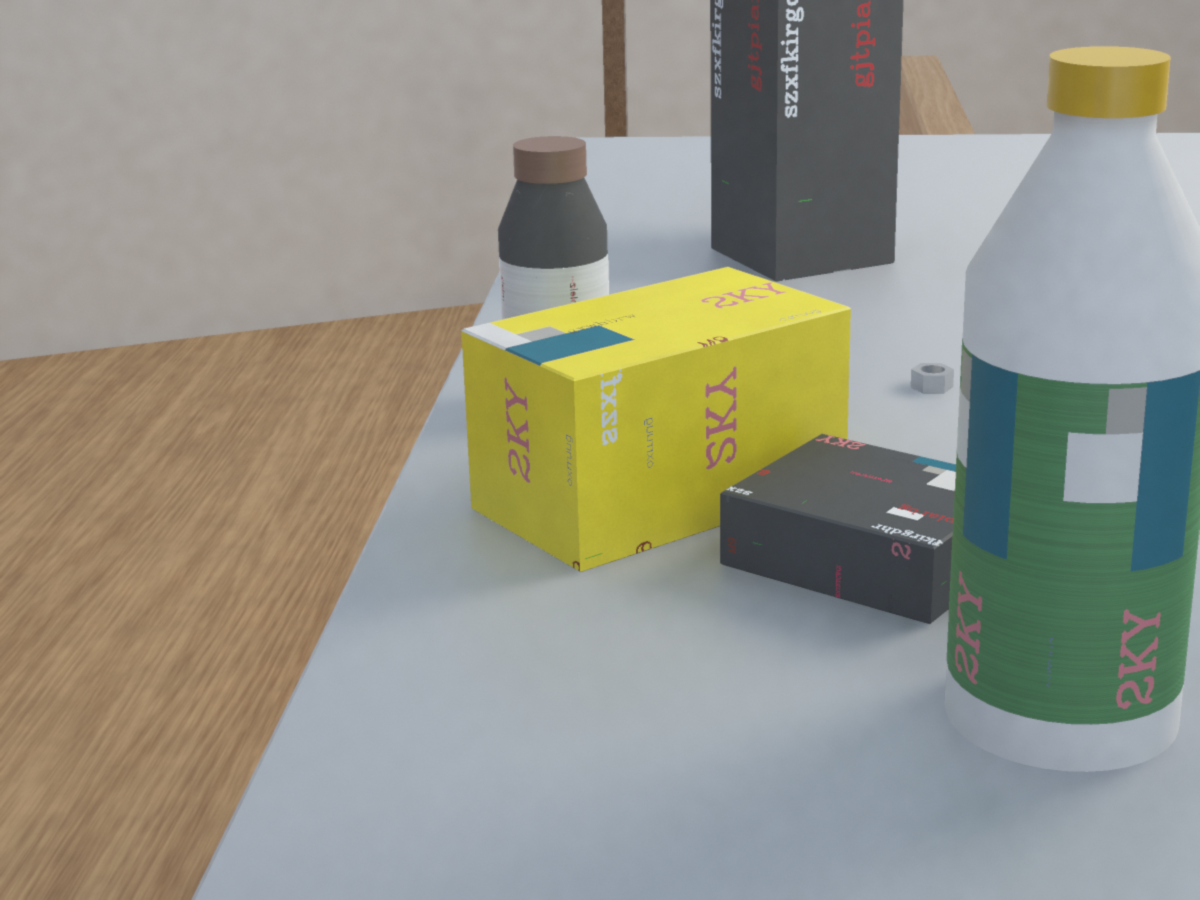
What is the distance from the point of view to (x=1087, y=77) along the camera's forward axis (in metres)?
0.463

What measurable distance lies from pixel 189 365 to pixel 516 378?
2758 millimetres

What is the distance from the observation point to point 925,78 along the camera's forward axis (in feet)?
7.847

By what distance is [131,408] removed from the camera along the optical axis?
10.186 ft

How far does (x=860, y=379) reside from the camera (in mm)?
819

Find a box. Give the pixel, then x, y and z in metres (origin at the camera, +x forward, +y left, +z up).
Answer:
(646, 408), at (0.636, -0.016, 0.014)

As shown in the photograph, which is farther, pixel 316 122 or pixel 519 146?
pixel 316 122

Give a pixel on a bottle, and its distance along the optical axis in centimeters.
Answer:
(1080,438), 47.7 centimeters

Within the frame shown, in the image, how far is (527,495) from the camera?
0.657 meters

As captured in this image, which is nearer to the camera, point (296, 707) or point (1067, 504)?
point (1067, 504)

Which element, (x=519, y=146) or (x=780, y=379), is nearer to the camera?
(x=780, y=379)

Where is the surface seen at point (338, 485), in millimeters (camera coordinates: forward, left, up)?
(2766, 392, -53)

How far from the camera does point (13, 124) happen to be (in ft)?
10.587

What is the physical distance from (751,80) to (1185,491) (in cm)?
50.6

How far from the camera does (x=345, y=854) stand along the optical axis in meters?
0.484

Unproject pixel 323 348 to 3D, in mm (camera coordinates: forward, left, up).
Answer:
(3378, 506, 186)

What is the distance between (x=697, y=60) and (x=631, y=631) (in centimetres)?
310.2

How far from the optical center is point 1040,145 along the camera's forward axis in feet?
4.089

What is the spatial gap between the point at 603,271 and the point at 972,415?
29.0cm
